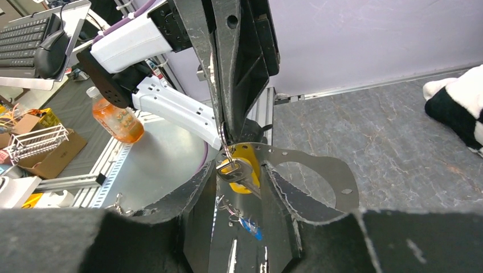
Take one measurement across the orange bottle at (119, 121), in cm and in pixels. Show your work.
True size ≈ 20.4 cm
Opposite edges: (87, 91), (139, 139)
Size in pixels = √((139 − 87)² + (139 − 91)²) = 71 px
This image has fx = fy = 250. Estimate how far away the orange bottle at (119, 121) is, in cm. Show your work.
Depth = focal length × true size ÷ size in pixels = 250 × 20.4 ÷ 71 = 71.8 cm
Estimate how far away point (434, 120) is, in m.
0.509
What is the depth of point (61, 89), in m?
3.848
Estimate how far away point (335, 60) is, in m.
0.675
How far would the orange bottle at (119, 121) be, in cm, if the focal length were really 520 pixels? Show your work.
Depth = focal length × true size ÷ size in pixels = 520 × 20.4 ÷ 71 = 149.4 cm
